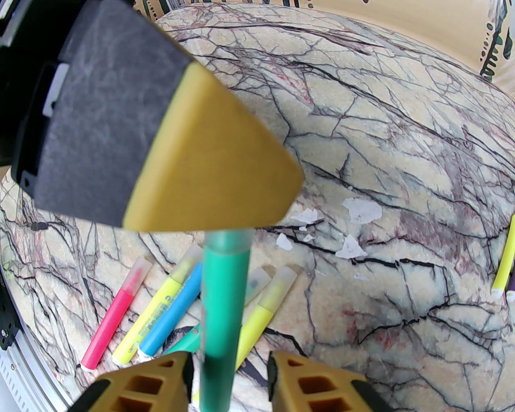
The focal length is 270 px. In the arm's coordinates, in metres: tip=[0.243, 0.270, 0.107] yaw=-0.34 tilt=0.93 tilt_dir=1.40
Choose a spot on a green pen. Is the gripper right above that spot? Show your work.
Green pen: pixel (223, 306)
Where the gripper would land: (237, 342)
Error right in the picture ≈ 0.000 m
Error up in the picture ≈ 0.012 m
Picture right, in the arm's axes = (cos(yaw), sin(yaw)) = (cos(-0.34), sin(-0.34)) = (0.943, -0.333)
Picture up, in the arm's axes = (-sin(yaw), cos(yaw)) = (0.333, 0.943)
Move = error right × picture right + error up × picture up = 0.000 × (0.943, -0.333) + 0.012 × (0.333, 0.943) = (0.004, 0.011) m
New position = tip + move = (0.243, 0.270) + (0.004, 0.011) = (0.247, 0.281) m
Distance to move = √(0.004² + 0.011²) = 0.012 m
Lined up (within 0.02 m)? 0.012 < 0.02, so yes
